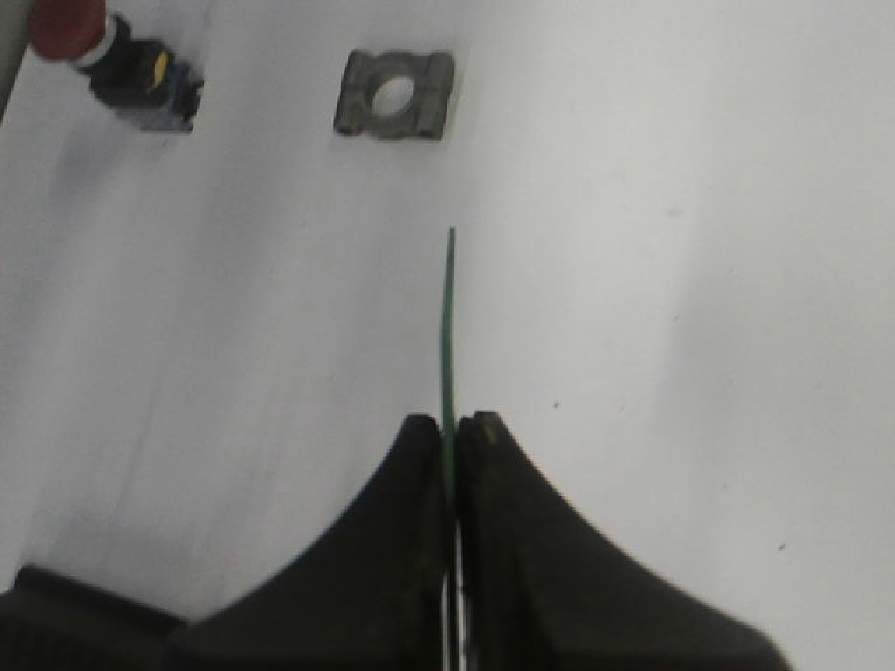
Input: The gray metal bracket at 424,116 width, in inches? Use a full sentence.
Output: The physical width of the gray metal bracket at 424,116 comes out to 2.0 in.
